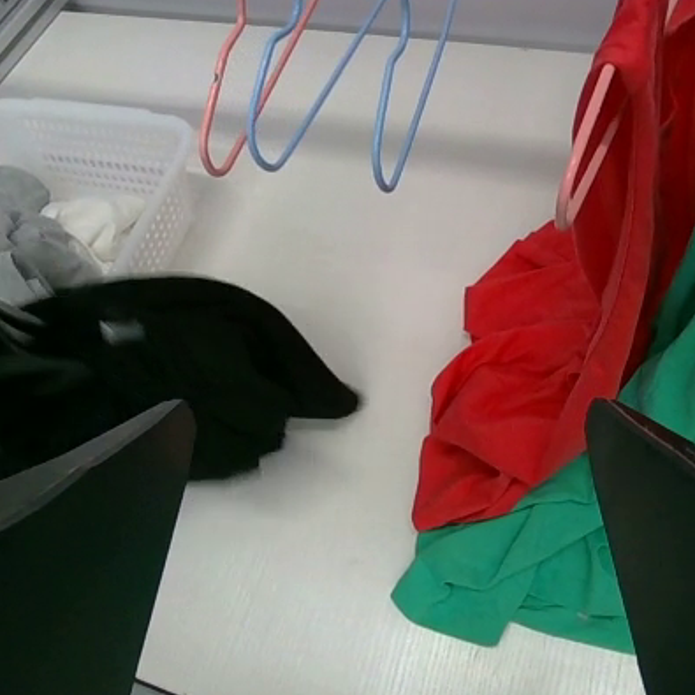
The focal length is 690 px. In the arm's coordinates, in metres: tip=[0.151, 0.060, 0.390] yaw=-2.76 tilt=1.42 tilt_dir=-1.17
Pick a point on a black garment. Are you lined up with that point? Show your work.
Black garment: pixel (189, 370)
Where the gripper would land, going straight down: (469, 638)
Offset right in the image: about -0.138 m
Offset up in the image: about 0.116 m
Image right, in the arm's axes = (cos(yaw), sin(yaw)) = (cos(-2.76), sin(-2.76)) = (-0.928, -0.372)
Image up, in the arm's axes = (-sin(yaw), cos(yaw)) = (0.372, -0.928)
Move = offset right * image right + offset up * image up = -0.138 * (-0.928, -0.372) + 0.116 * (0.372, -0.928) = (0.171, -0.056) m
New position = tip + move = (0.151, 0.060) + (0.171, -0.056) = (0.322, 0.004) m
Distance to move = sqrt(0.171^2 + (-0.056)^2) = 0.180 m
Lined up (within 0.02 m)? 0.180 >= 0.02, so no
